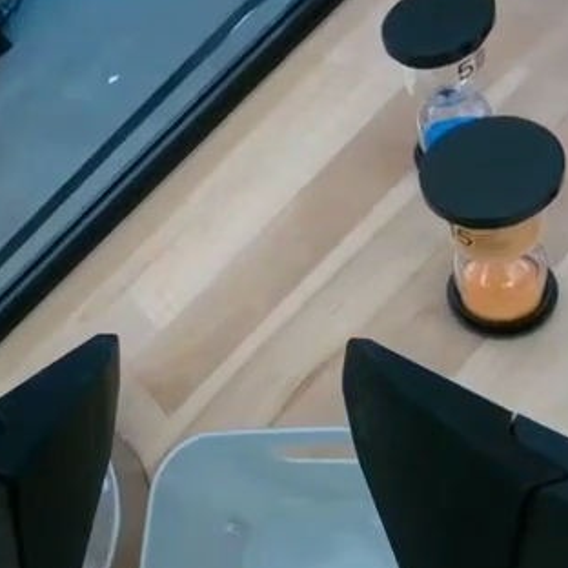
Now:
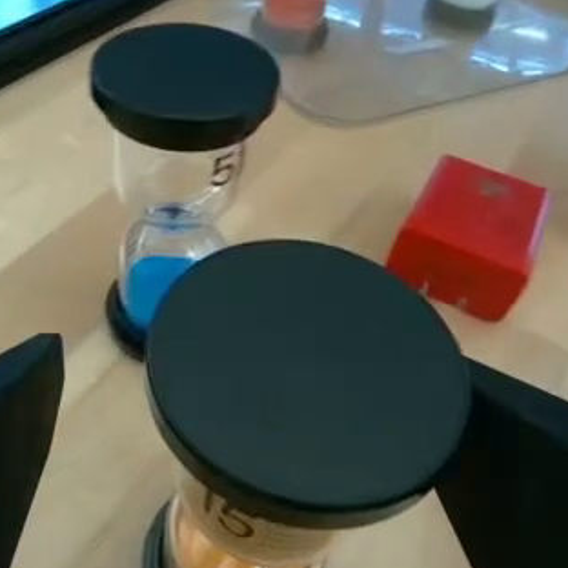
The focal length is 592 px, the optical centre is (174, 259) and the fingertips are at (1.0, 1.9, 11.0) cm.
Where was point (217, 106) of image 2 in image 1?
[452, 40]
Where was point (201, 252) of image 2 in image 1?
[469, 114]
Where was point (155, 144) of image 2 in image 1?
[419, 67]
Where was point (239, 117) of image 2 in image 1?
[467, 43]
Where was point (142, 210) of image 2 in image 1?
[426, 98]
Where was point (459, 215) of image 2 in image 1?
out of view
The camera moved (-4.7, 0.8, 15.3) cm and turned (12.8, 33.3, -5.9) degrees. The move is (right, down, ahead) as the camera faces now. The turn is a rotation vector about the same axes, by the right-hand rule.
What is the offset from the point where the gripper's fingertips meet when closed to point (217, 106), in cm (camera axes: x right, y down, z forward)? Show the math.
Same point in image 1: (452, 40)
Lens distortion: small
With the camera's turn undone = (452, 40) rotated by (-12.8, -33.3, 5.9) degrees = (96, 205)
Shift in x = 96 - 217 = -121 px
Pixels from centre = 96 - 174 = -78 px
Depth = (focal length · move right - pixels from centre · move ahead) / shift = (592 · (-4.7) - (-78) · 15.3) / (-121) = (-2782.4 - (-1193.4)) / (-121) = -1589 / (-121) = 13.1 cm
Right of the camera = (x - centre x) · depth / focal length = (217 - 174) · 13.1 / 592 = 1.0 cm
Down from the camera = (y - centre y) · depth / focal length = (106 - 259) · 13.1 / 592 = -3.4 cm
Offset = (right, down, depth) - fingertips = (1.0, -3.4, 13.1) - (1.0, 1.9, 11.0) = (0.0, -5.3, 2.1) cm
Between the fingers? no
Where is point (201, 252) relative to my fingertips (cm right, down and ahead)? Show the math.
Same point in image 1: (469, 114)
Lens distortion: small
With the camera's turn undone = (469, 114) rotated by (-12.8, -33.3, 5.9) degrees = (105, 270)
Shift in x = 105 - 201 = -96 px
Pixels from centre = 105 - 174 = -69 px
Depth = (focal length · move right - pixels from centre · move ahead) / shift = (592 · (-4.7) - (-69) · 15.3) / (-96) = (-2782.4 - (-1055.7)) / (-96) = -1726.7 / (-96) = 18.0 cm
Right of the camera = (x - centre x) · depth / focal length = (201 - 174) · 18.0 / 592 = 0.8 cm
Down from the camera = (y - centre y) · depth / focal length = (252 - 259) · 18.0 / 592 = -0.2 cm
Offset = (right, down, depth) - fingertips = (0.8, -0.2, 18.0) - (1.0, 1.9, 11.0) = (-0.2, -2.1, 7.0) cm
Between the fingers? no
